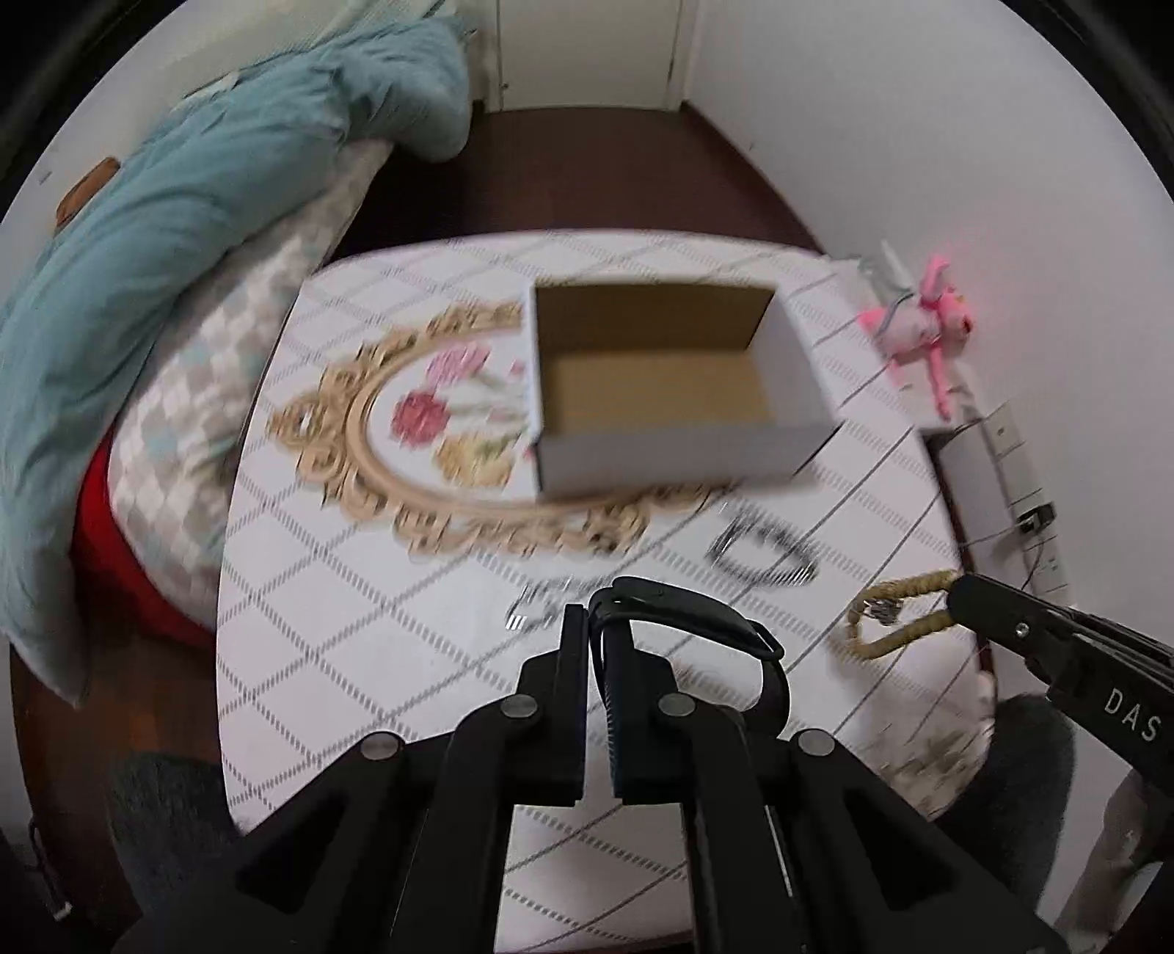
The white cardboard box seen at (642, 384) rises 6.2 cm from the tabletop.
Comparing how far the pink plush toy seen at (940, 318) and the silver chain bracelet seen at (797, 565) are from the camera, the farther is the pink plush toy.
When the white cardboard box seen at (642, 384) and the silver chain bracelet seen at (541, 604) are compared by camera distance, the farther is the white cardboard box.
